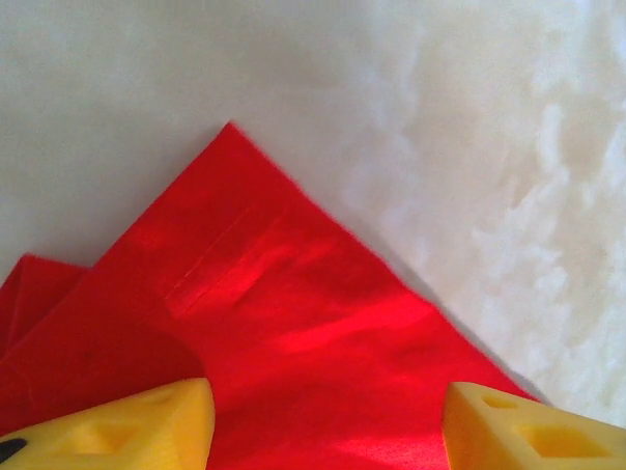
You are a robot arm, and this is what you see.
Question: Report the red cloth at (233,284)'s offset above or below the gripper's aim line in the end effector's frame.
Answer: up: 23 mm

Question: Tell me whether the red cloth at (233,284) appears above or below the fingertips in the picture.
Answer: above

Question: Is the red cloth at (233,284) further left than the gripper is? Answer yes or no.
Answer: yes

